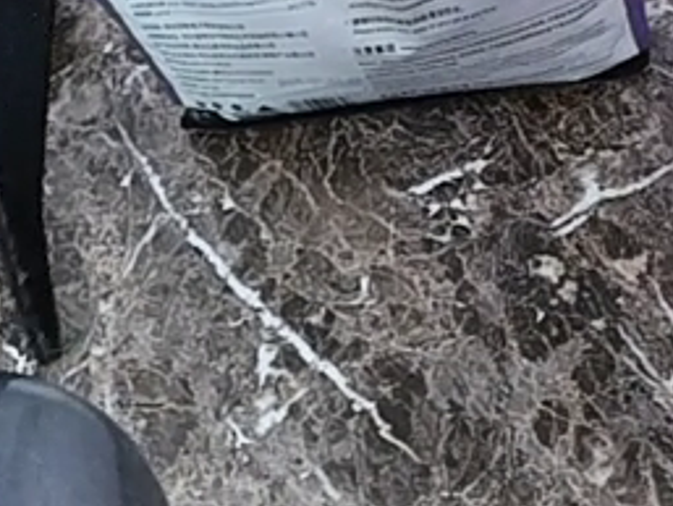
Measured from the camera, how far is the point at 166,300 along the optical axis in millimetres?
436

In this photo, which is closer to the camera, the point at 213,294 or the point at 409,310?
the point at 409,310

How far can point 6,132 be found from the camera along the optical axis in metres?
0.16

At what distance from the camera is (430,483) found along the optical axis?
0.34 m

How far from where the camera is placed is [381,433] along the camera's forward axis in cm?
36.3

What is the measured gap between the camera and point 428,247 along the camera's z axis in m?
0.40

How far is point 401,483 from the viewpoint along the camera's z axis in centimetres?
34.8

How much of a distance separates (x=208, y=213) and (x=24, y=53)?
30.2 cm

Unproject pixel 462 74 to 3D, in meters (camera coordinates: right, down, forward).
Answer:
(0.058, -0.080, 0.404)

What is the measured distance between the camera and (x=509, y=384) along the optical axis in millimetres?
357

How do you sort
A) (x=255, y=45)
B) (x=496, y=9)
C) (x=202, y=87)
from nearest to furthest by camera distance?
(x=496, y=9)
(x=255, y=45)
(x=202, y=87)

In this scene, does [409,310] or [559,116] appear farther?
[559,116]

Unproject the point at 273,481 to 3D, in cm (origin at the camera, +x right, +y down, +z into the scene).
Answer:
(-2.5, 9.4, 36.5)

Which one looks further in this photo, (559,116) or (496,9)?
(559,116)

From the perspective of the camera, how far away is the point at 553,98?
428 mm

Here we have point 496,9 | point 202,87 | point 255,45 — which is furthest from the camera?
point 202,87

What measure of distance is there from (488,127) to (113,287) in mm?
205

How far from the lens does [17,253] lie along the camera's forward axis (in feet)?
0.55

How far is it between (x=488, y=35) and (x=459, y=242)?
92 mm

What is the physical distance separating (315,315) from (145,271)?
101 millimetres

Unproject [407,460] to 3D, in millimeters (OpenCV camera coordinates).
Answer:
(29, 82, 353)

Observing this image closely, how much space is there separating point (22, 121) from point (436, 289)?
0.26 metres

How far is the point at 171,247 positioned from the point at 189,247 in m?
0.01
